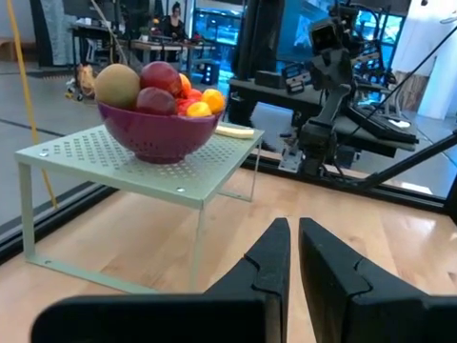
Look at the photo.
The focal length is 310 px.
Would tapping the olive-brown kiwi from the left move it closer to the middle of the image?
yes
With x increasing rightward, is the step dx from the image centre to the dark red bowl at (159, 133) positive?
no
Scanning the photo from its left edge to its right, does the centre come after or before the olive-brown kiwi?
after
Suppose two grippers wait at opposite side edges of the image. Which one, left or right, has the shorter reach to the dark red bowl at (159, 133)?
left
